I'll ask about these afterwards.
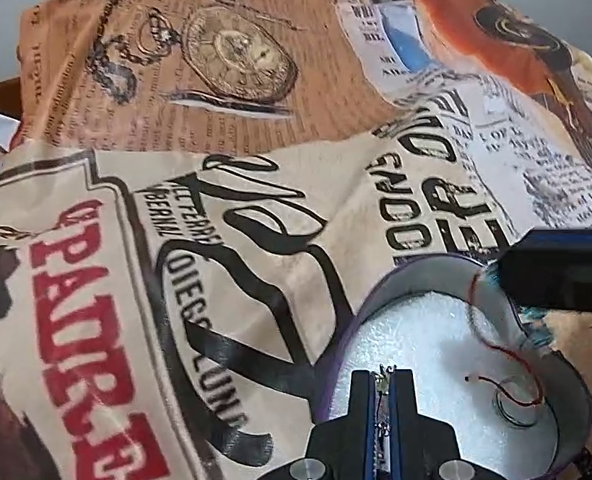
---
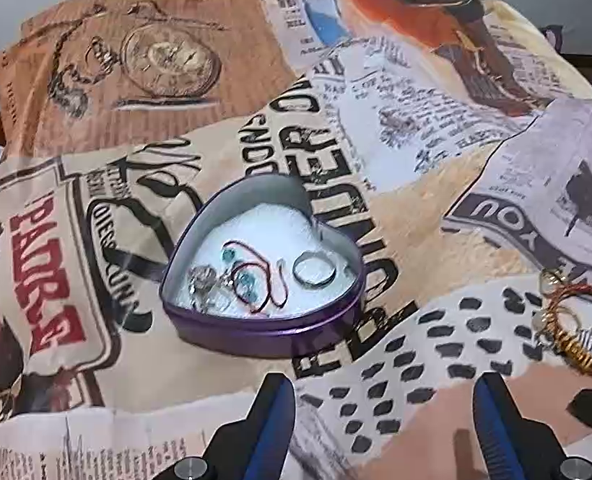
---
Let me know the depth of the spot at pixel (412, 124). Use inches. 12.6
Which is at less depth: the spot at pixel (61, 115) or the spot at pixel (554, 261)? spot at pixel (554, 261)
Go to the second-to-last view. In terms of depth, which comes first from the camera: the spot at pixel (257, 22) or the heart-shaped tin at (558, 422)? heart-shaped tin at (558, 422)
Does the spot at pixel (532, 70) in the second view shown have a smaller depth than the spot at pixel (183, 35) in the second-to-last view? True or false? False.
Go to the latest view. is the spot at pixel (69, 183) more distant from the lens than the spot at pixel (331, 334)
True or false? True.
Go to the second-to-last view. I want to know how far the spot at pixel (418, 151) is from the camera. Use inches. 10.3
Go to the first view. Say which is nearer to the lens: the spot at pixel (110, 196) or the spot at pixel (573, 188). spot at pixel (573, 188)
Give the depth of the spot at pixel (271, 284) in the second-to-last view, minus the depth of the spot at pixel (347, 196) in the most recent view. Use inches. -3.7
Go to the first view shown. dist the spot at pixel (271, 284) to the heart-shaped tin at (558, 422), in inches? 5.1
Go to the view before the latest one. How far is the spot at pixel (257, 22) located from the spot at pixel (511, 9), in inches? 16.6
